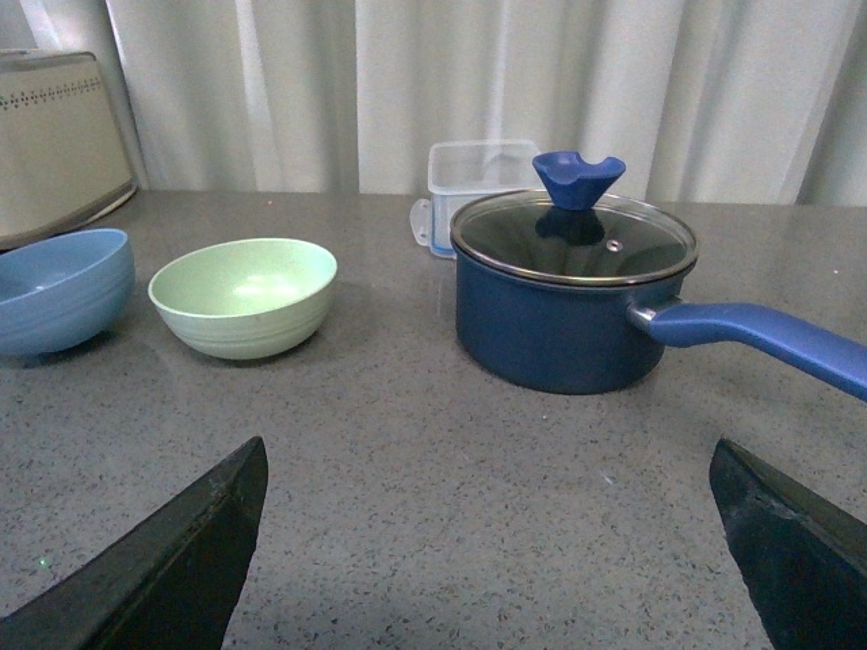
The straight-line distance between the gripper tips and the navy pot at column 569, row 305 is 23.5 cm.
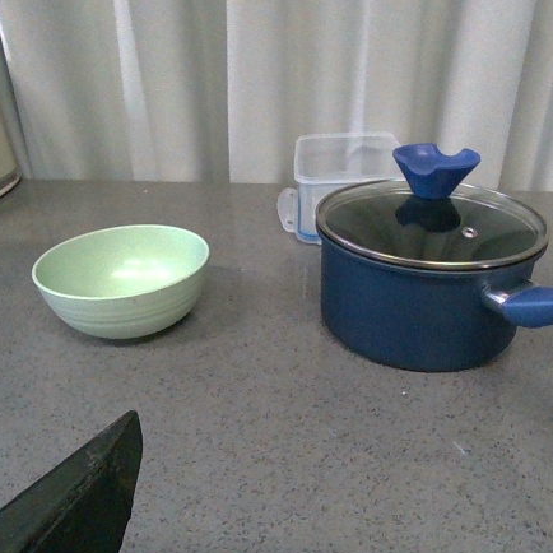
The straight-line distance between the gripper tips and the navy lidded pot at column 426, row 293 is 23.7 cm.
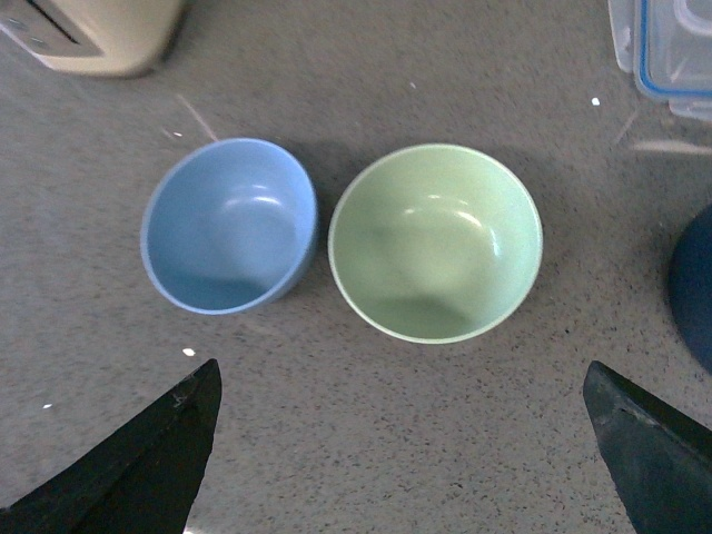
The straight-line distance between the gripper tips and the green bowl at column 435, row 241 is 23.7 cm.
